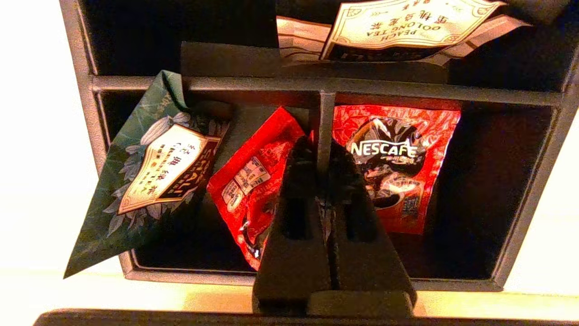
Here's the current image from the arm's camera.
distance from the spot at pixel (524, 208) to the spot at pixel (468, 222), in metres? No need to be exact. Roughly 0.04 metres
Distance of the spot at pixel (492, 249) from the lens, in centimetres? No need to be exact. Roughly 19 centimetres
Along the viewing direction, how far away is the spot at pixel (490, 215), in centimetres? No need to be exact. Roughly 19 centimetres
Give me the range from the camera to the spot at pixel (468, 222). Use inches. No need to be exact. Roughly 8 inches
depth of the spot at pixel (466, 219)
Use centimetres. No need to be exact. Roughly 20 centimetres
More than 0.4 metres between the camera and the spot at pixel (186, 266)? No
